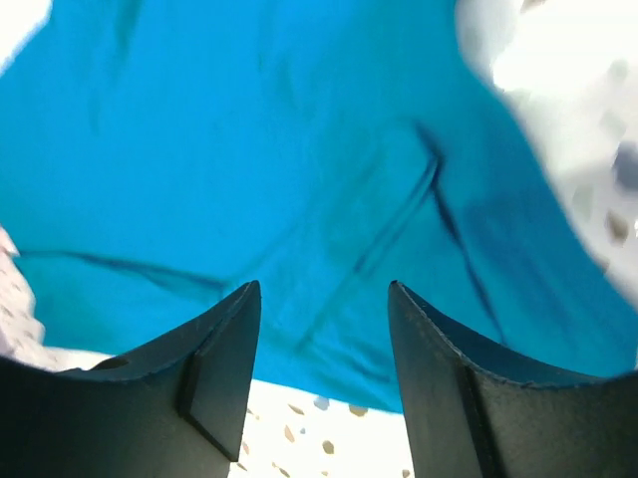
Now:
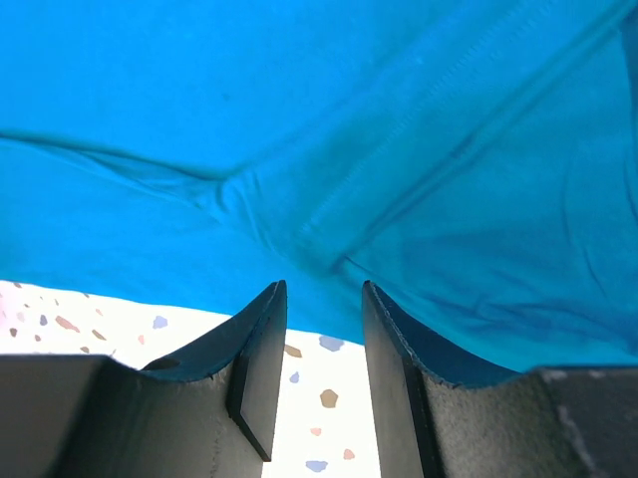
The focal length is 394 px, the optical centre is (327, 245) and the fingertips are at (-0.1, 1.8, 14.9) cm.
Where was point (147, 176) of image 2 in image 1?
[180, 288]
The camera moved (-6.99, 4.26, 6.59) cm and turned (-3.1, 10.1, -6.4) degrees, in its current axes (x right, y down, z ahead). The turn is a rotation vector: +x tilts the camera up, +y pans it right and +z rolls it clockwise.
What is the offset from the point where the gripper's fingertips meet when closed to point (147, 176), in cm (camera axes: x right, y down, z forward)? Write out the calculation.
Match in image 1: (180, 288)
Lens distortion: small
With the camera's turn undone = (180, 288) rotated by (3.1, -10.1, 6.4) degrees = (92, 247)
Parallax in y = 247 - 176 = 71 px
Pixels from centre = 247 - 245 = 2 px
Depth = (focal length · move down - pixels from centre · move ahead) / parallax = (394 · 4.26 - 2 · 6.59) / 71 = (1678.44 - 13.18) / 71 = 1665.26 / 71 = 23.5 cm
Right of the camera = (x - centre x) · depth / focal length = (147 - 327) · 23.5 / 394 = -10.7 cm
Down from the camera = (y - centre y) · depth / focal length = (176 - 245) · 23.5 / 394 = -4.1 cm
From the fingertips = (right, down, depth) - fingertips = (-10.7, -4.1, 23.5) - (-0.1, 1.8, 14.9) = (-10.6, -5.9, 8.6) cm
Is that point where the fingertips would close? no
